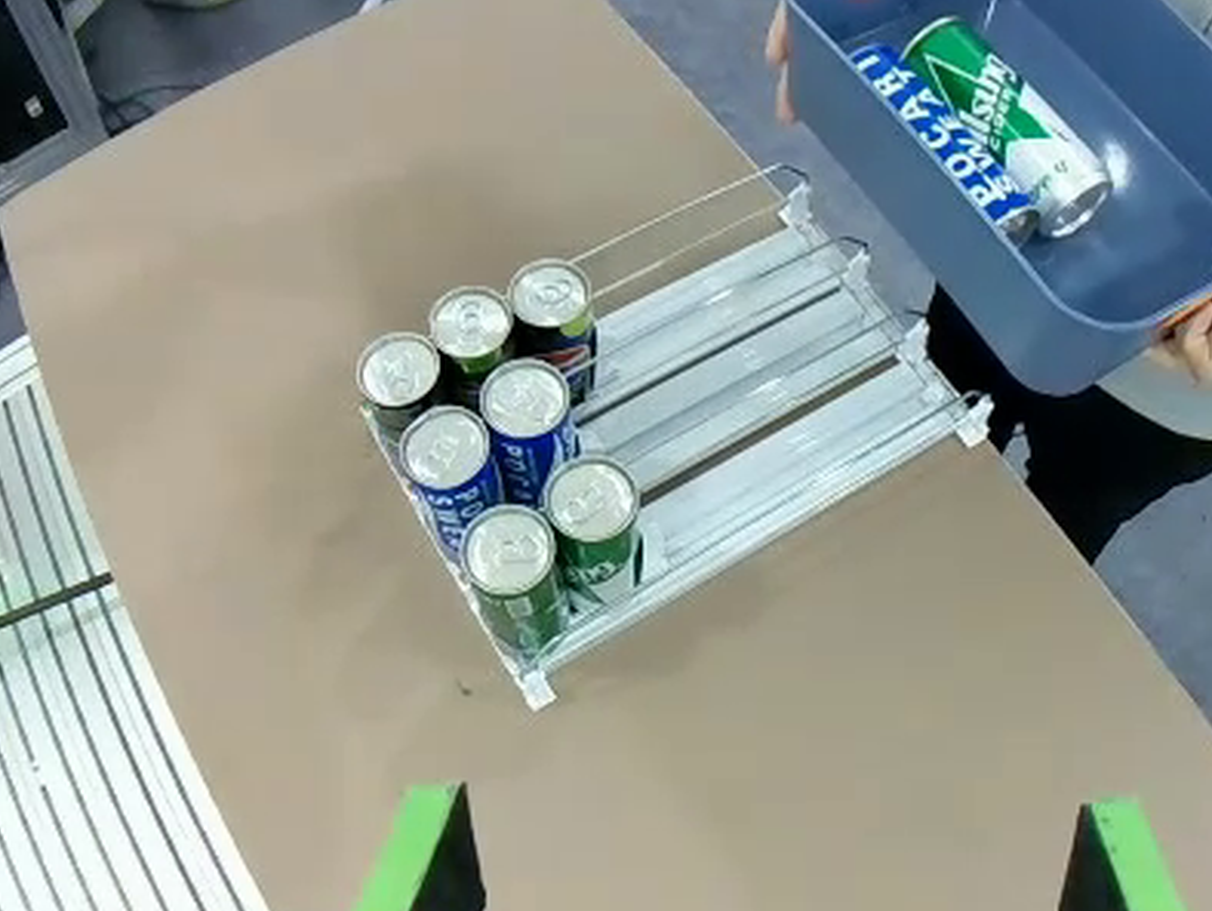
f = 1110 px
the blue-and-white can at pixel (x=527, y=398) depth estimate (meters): 0.626
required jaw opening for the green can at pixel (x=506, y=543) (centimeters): 4.5
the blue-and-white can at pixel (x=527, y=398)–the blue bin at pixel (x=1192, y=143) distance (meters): 0.424
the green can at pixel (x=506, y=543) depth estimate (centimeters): 59.0
